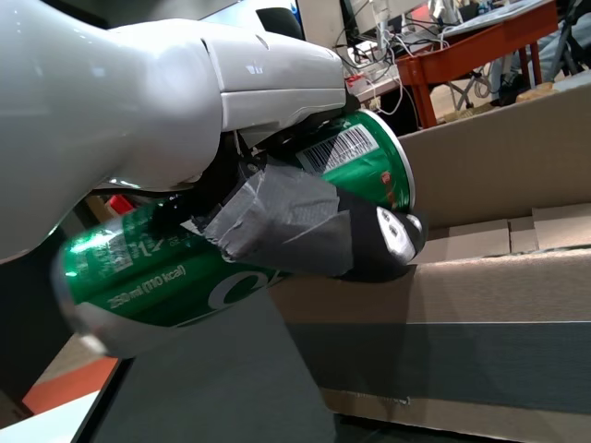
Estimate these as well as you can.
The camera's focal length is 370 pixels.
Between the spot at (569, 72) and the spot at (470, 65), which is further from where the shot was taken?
The spot at (569, 72)
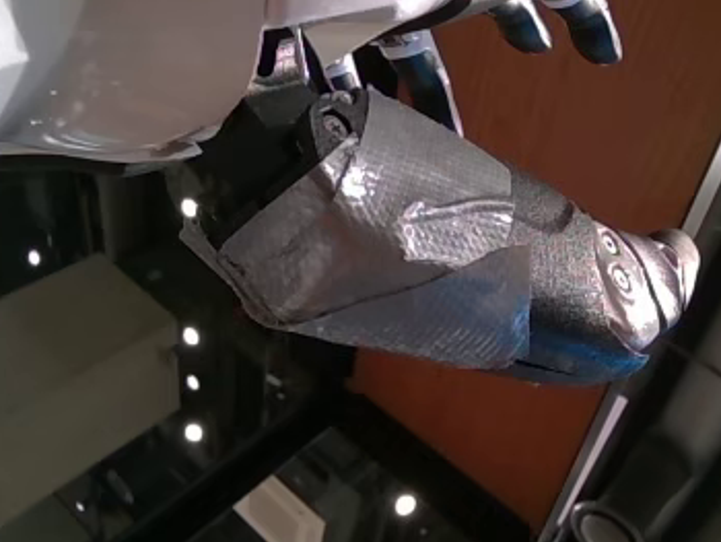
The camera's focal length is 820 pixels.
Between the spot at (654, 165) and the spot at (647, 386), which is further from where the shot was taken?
The spot at (647, 386)
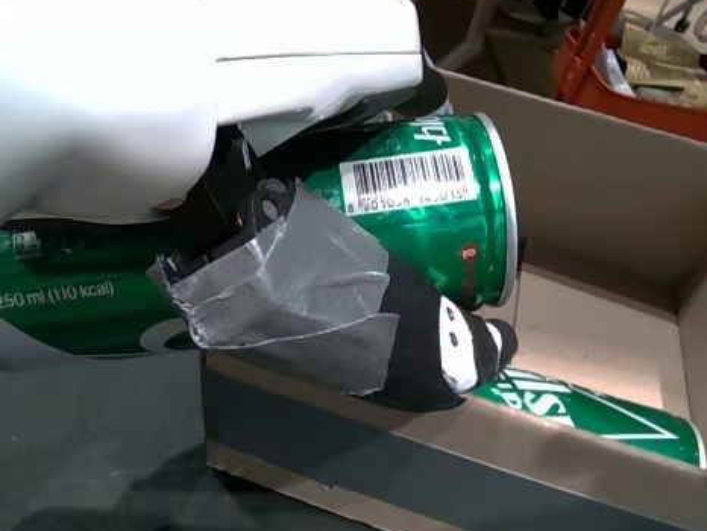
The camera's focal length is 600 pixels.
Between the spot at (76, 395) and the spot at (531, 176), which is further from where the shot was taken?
The spot at (531, 176)
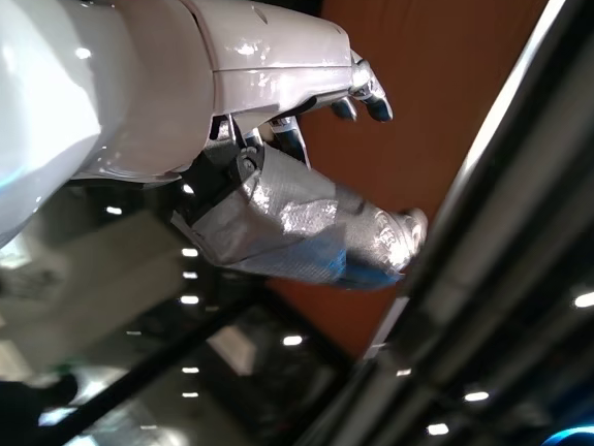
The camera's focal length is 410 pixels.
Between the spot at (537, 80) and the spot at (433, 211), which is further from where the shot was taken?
The spot at (537, 80)
